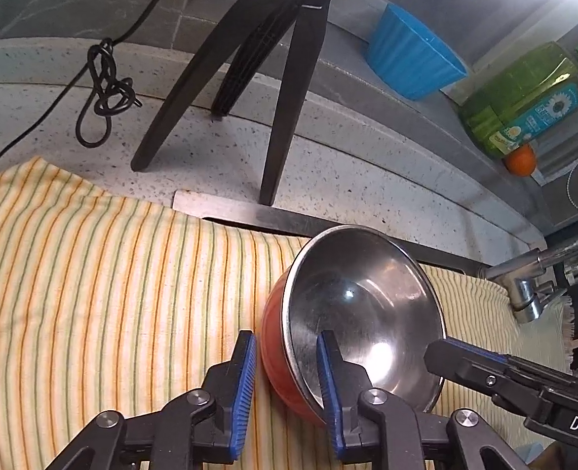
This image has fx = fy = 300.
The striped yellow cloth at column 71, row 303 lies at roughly 0.124 m from the camera.
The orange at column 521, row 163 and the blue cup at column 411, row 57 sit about 0.299 m from each other.
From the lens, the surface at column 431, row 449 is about 0.059 m away.
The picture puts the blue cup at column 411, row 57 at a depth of 0.236 m.
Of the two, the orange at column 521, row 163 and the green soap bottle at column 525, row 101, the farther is the orange.
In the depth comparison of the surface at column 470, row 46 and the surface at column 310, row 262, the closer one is the surface at column 310, row 262.
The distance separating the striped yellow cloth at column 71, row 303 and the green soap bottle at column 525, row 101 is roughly 0.478 m.
